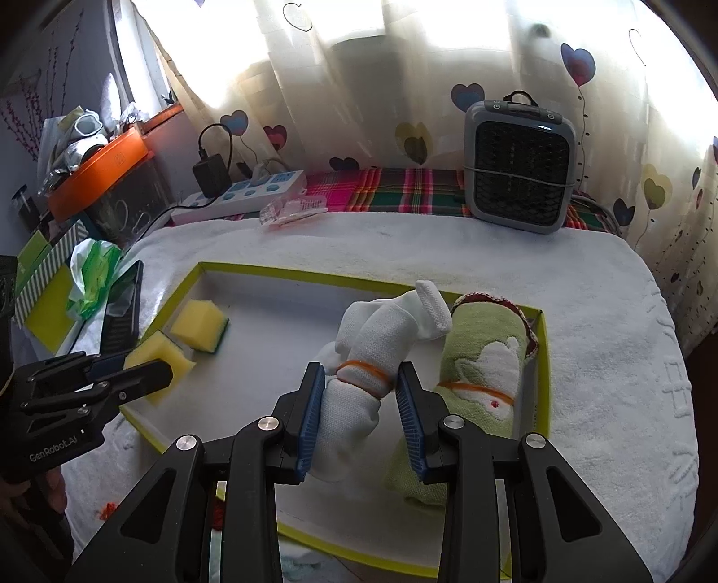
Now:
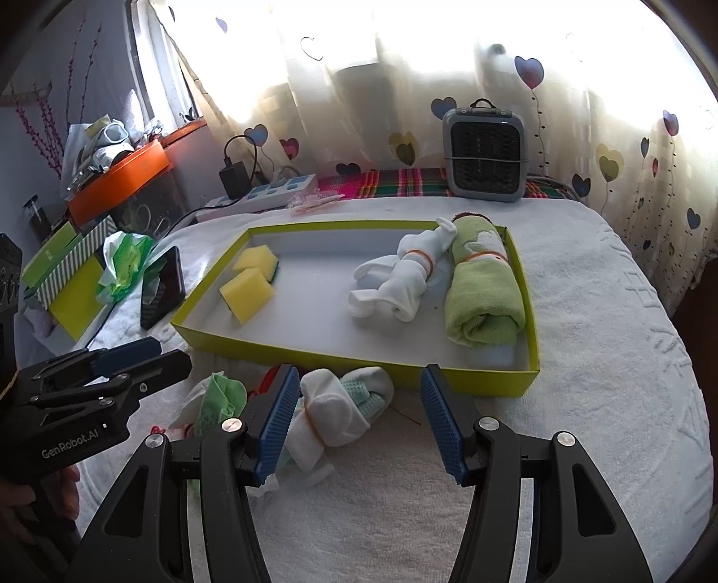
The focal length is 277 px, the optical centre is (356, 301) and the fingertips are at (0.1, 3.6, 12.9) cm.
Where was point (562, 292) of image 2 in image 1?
[591, 405]
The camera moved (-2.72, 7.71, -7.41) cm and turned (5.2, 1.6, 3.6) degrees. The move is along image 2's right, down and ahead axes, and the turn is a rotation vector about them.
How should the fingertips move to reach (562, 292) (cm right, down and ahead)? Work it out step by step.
Same point in image 1: (591, 405)
Lens distortion: too large to triangulate
Depth ≈ 19.4 cm
Right of the camera ≈ 18.1 cm
Down from the camera ≈ -0.7 cm
From the fingertips = (right, down, depth) - fingertips = (18.1, -0.7, 19.4) - (0.1, 3.6, 12.9) = (18.0, -4.3, 6.5) cm
If I closed now, would that point be between the fingertips? no
